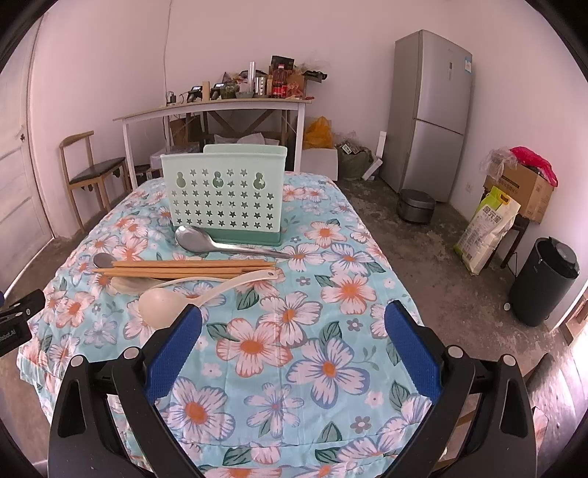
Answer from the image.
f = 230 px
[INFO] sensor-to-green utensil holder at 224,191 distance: 302 millimetres.
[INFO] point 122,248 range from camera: 292 millimetres.
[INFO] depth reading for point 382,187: 2048 millimetres.
